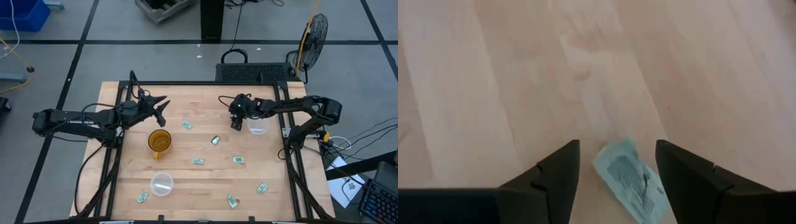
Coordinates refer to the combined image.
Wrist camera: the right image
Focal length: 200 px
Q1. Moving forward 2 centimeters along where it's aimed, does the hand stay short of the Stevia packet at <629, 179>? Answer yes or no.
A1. No

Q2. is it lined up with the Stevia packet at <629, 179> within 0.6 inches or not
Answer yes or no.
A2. No

